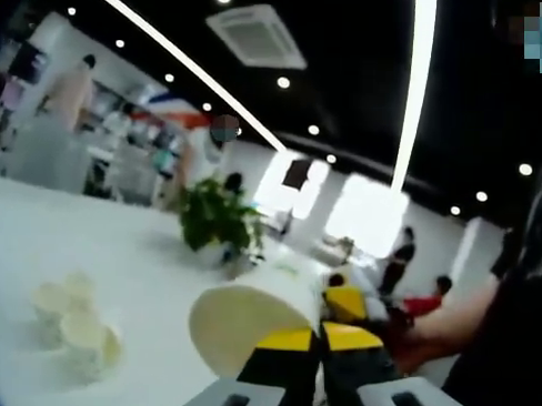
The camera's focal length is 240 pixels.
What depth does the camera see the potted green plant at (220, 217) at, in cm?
about 80.1cm
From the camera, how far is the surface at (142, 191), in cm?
about 247.2cm
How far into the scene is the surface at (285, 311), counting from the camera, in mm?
about 95mm
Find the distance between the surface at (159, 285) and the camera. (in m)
about 0.572m
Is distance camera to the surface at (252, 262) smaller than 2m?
yes
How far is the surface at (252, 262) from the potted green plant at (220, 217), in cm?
about 20.9cm
